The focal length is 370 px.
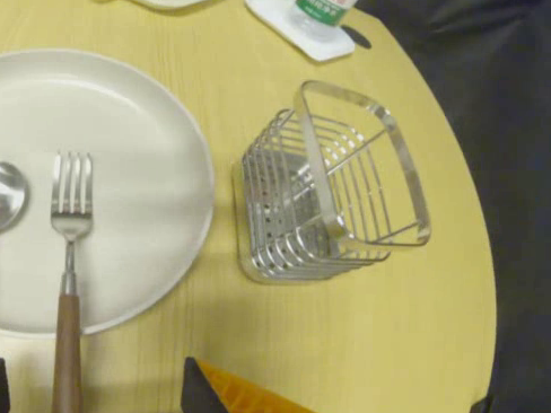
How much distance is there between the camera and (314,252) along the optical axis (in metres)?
0.205

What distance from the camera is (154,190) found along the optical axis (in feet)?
0.758

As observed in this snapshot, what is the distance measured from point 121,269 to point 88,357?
62 mm

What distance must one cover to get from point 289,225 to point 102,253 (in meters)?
0.111

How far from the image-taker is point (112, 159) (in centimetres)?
22.5

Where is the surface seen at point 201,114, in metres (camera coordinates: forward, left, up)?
(0.291, 0.056, 0.086)

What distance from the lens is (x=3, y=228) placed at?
0.551ft

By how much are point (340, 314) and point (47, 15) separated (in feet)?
1.319

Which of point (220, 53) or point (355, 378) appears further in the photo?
point (220, 53)

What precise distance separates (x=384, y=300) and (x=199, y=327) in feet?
0.574

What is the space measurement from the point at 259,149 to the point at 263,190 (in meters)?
0.031

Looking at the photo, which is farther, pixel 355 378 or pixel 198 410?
pixel 355 378

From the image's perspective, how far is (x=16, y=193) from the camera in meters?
0.176

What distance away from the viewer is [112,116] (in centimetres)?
23.9

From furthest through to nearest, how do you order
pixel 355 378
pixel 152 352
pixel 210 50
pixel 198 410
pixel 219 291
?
1. pixel 210 50
2. pixel 355 378
3. pixel 219 291
4. pixel 152 352
5. pixel 198 410

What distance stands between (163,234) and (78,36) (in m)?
0.229

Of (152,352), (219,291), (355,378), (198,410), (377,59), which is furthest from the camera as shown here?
(377,59)

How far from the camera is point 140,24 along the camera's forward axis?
315 millimetres

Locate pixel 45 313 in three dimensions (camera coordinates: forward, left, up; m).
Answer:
(0.157, 0.116, -0.065)

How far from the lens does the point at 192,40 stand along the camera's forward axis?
1.108 feet

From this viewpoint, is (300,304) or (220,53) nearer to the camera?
(300,304)

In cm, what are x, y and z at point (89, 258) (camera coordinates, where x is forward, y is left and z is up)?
(18.9, 10.5, -3.5)

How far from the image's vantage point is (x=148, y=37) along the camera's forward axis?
309mm
